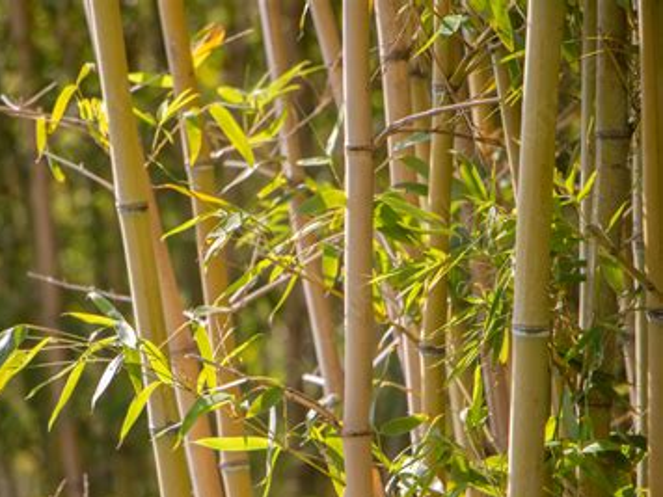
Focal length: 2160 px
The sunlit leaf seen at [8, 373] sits 2.49 m from the camera.
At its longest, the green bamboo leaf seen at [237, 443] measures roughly 0.09 m.
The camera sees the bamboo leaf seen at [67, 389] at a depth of 2.48 m.
